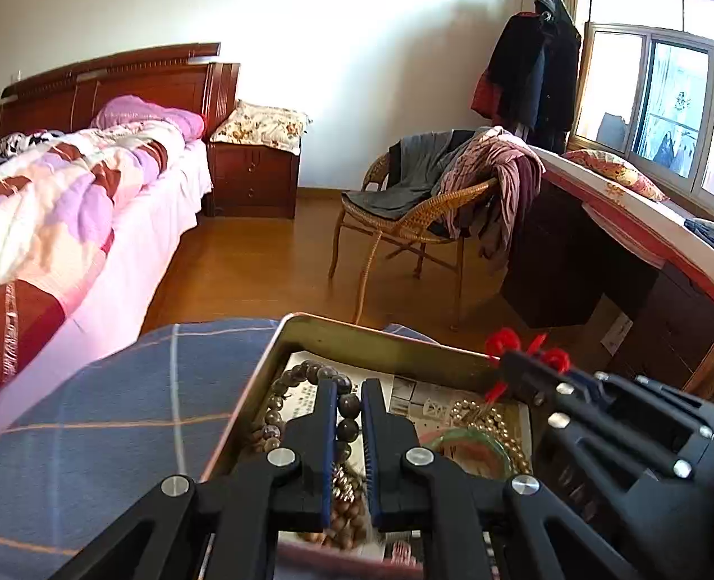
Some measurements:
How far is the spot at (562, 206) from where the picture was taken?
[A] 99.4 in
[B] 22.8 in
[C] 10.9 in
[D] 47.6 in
[D]
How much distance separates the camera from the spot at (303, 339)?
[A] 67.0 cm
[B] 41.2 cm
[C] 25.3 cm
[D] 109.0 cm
[C]
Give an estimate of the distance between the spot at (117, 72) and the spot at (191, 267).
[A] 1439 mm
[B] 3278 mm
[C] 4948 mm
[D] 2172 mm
[A]
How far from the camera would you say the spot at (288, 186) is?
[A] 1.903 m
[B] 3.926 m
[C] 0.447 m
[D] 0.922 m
[A]
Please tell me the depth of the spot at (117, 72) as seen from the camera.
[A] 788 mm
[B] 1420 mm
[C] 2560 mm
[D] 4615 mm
[B]
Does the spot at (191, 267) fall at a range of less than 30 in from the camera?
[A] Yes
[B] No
[B]
